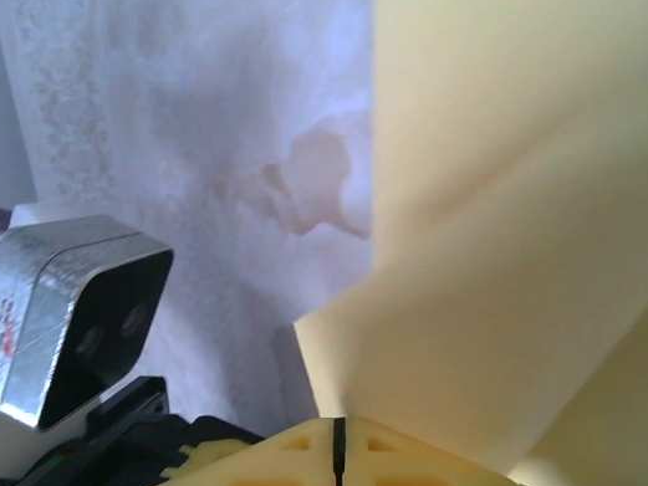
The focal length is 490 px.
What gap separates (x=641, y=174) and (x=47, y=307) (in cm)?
11.5

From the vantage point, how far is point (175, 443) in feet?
0.469

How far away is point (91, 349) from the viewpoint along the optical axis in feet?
0.395

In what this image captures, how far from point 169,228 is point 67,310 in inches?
4.56

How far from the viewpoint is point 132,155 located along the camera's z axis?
0.243 m

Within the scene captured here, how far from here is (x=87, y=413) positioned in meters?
0.155

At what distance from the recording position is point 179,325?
0.240m

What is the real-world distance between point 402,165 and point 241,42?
2.71 inches

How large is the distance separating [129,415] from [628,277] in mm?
146

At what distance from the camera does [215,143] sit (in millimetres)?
166

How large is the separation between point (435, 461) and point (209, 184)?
13.2 cm

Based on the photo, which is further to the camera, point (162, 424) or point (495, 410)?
point (162, 424)

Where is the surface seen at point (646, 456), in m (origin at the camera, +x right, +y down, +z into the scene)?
(0.050, 0.033, 0.072)

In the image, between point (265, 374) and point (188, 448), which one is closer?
point (188, 448)

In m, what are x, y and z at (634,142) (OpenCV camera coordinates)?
(0.042, -0.014, 0.065)

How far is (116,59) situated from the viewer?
23.1 cm

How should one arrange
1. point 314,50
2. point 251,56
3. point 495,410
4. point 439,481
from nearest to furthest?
1. point 439,481
2. point 495,410
3. point 314,50
4. point 251,56

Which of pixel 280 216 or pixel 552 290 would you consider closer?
pixel 552 290

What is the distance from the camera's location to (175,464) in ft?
0.445

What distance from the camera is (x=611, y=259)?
0.232ft

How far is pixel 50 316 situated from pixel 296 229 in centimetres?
6.4

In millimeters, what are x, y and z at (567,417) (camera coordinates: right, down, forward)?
(42, 30, 81)

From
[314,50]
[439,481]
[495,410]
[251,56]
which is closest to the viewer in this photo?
[439,481]
